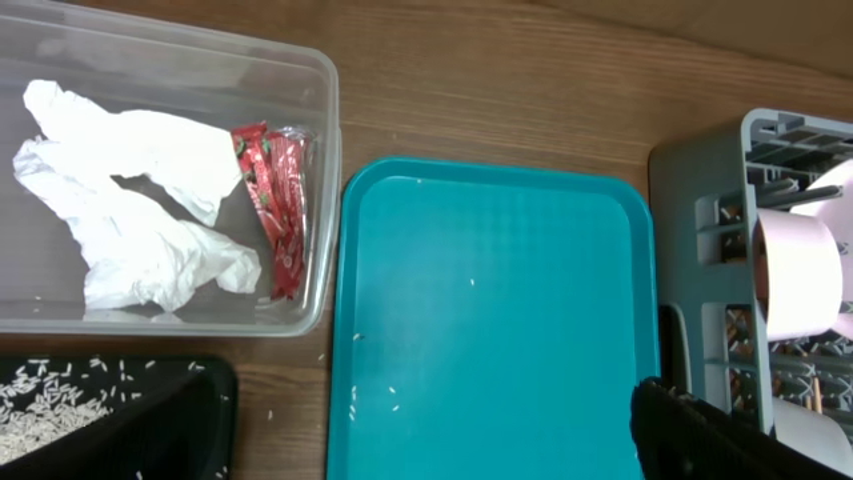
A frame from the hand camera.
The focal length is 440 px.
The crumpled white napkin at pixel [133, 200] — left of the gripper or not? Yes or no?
yes
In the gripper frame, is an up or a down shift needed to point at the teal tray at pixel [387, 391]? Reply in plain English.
In the gripper frame, pointing straight at the teal tray at pixel [387, 391] requires the gripper to move down.
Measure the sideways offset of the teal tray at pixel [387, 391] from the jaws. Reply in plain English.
The left/right gap between the gripper fingers and the teal tray measures 3.3 cm left.
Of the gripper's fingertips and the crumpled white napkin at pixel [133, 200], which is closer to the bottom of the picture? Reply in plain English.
The gripper's fingertips are closer to the bottom edge than the crumpled white napkin at pixel [133, 200].
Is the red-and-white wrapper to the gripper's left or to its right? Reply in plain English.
With respect to the fingers, the red-and-white wrapper is located on the left.
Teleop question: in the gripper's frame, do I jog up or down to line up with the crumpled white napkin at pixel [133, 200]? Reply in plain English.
To aim directly at the crumpled white napkin at pixel [133, 200], the end effector must shift, in its own frame, down.
